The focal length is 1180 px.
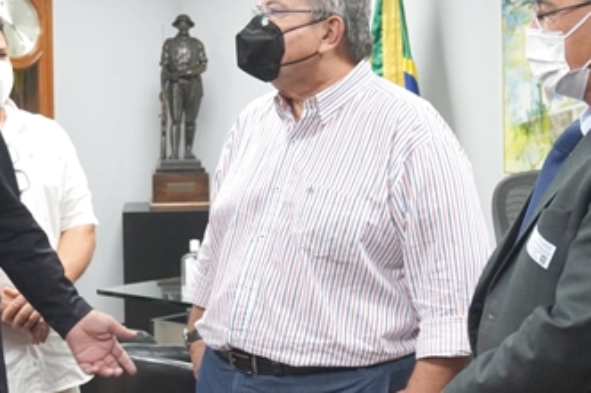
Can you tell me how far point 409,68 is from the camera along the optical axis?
5523 mm

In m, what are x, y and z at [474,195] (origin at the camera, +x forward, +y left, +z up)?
(1.95, -0.29, 0.00)

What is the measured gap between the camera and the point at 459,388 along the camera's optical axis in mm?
1615

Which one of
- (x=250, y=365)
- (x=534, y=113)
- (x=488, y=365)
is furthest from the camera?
(x=534, y=113)

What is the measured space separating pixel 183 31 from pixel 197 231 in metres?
1.06

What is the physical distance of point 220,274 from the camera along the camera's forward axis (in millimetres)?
2126

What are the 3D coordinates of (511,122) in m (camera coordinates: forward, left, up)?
(5.48, -1.00, 0.34)

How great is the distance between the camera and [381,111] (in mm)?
1986

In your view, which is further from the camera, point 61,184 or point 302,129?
point 61,184

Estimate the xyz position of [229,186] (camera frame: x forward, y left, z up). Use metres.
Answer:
(2.16, 0.12, 0.02)

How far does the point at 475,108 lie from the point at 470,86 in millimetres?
106

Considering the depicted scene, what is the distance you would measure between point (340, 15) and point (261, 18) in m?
0.14

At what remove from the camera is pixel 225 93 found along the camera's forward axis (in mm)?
6671

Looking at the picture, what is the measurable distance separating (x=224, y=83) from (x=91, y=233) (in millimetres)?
3886

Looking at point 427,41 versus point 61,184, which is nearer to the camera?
point 61,184

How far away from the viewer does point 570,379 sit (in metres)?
1.51

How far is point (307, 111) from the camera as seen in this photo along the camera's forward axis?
2.05m

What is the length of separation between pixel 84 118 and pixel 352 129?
460 cm

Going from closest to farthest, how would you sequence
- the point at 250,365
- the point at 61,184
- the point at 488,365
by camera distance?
the point at 488,365 → the point at 250,365 → the point at 61,184

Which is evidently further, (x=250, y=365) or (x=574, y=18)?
(x=250, y=365)

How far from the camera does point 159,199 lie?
6332 millimetres

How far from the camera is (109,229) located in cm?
658

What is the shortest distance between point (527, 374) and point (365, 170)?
0.53 m
